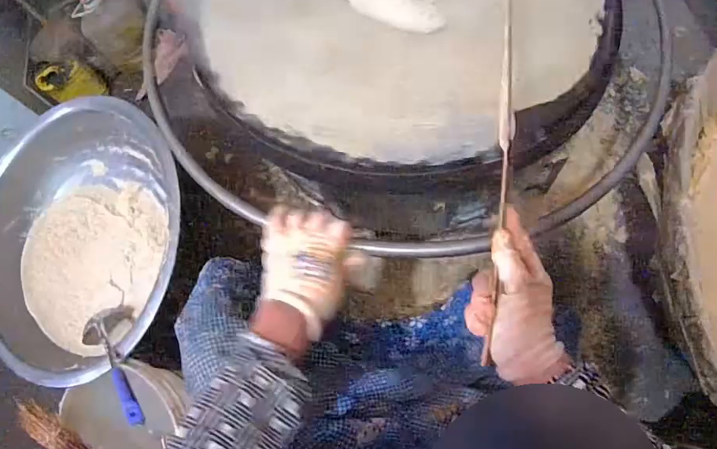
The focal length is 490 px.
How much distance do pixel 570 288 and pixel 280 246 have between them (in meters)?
0.67

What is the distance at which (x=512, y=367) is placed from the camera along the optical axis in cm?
40.1

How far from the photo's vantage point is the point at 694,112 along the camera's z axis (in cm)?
58.8

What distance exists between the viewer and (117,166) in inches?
36.52

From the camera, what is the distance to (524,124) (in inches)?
20.62

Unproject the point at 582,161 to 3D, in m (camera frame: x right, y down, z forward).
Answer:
(0.497, -0.135, 0.988)

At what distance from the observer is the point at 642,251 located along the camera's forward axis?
0.97 metres

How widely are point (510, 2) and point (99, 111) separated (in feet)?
2.40

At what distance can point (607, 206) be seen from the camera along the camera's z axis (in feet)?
3.30

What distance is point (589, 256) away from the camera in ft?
3.17

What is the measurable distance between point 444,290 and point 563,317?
26.4cm

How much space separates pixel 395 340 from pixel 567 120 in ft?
1.50

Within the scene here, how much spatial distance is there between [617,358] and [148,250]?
974 millimetres

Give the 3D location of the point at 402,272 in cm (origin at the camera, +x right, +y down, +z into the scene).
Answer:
(9.5, 10.4, 104.8)

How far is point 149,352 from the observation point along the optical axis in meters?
0.87

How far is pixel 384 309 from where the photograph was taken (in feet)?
3.47

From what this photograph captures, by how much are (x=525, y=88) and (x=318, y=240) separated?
0.30 meters

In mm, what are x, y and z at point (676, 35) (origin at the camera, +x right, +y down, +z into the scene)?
(880, -505, 1043)

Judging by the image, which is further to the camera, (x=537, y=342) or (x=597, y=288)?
(x=597, y=288)
